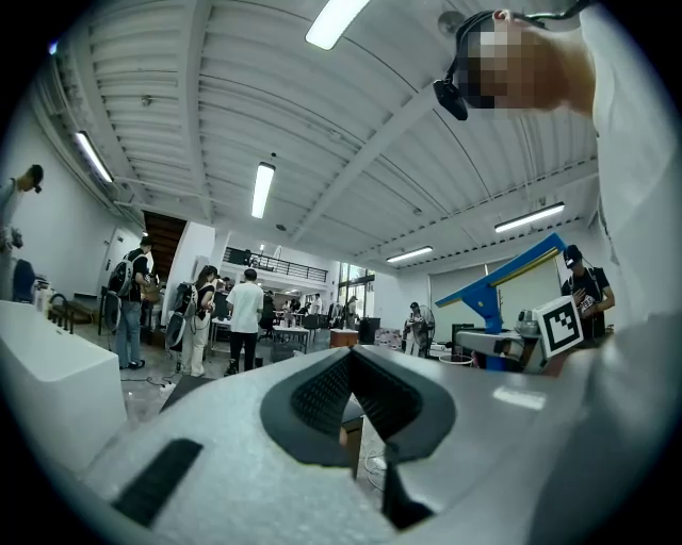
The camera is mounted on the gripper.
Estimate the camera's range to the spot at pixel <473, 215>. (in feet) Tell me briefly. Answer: 6.9 ft, roughly.
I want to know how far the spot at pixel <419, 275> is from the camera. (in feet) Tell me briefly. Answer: The spot at pixel <419, 275> sits about 15.1 ft away.
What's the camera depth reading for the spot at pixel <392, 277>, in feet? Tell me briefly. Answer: Estimated at 17.1 ft.
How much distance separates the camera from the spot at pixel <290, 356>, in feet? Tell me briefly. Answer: I'd estimate 10.2 ft.
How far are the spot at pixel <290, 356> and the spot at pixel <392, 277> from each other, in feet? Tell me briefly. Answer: Looks like 12.6 ft.
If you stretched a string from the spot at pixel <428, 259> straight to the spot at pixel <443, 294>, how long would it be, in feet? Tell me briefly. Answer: Close to 3.7 ft.
